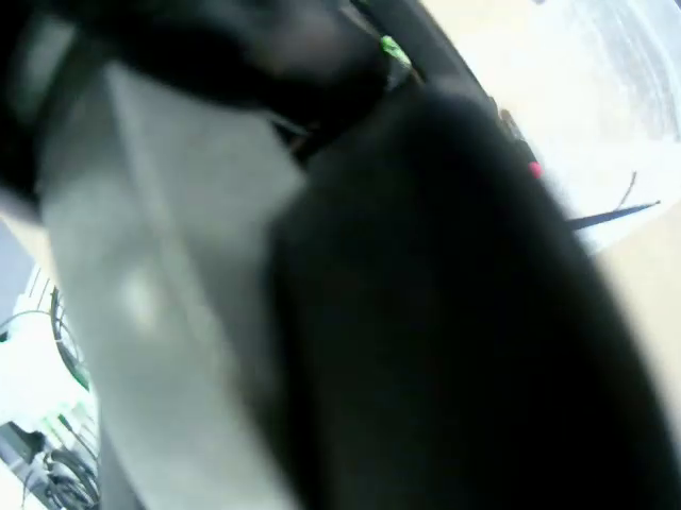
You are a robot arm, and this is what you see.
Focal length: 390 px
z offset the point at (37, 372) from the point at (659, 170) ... 0.152 metres
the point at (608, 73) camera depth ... 0.319 metres
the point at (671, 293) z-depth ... 0.349 metres
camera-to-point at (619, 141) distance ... 0.329 metres
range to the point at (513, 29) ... 0.322 metres
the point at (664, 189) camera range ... 0.332 metres
